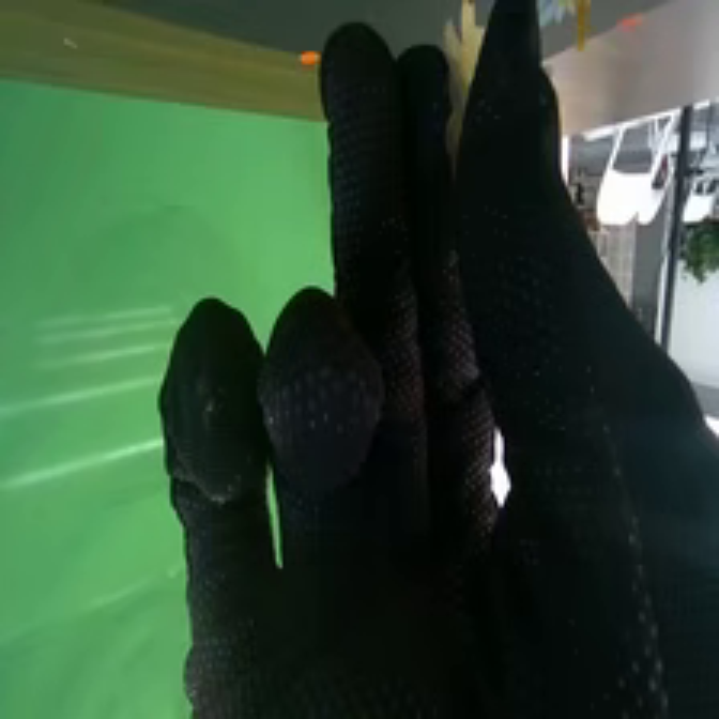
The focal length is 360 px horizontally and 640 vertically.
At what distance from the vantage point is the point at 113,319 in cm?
93.5

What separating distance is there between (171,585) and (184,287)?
52.4 centimetres

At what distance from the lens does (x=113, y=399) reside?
3.141 feet

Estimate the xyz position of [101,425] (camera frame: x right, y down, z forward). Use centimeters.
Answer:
(-69.5, 10.2, 95.5)

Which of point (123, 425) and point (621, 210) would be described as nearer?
point (123, 425)

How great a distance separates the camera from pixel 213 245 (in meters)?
1.004

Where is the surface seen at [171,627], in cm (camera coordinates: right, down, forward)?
(-59.7, 47.5, 112.3)

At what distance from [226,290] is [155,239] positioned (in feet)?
0.621

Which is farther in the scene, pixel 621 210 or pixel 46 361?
pixel 621 210

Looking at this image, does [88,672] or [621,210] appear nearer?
[88,672]

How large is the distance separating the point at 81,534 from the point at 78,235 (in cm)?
45.2

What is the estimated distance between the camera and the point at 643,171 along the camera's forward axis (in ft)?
6.378

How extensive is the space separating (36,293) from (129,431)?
0.277 meters

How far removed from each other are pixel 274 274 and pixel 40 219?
0.557 metres

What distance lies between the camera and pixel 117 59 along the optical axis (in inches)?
9.35

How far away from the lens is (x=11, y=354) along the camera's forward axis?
0.868 metres

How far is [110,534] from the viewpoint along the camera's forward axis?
1.002 m

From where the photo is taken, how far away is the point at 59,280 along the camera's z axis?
887mm

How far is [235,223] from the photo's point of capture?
1.021m

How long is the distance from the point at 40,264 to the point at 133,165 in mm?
251

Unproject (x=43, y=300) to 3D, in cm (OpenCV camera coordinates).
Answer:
(-78.2, -7.8, 87.9)
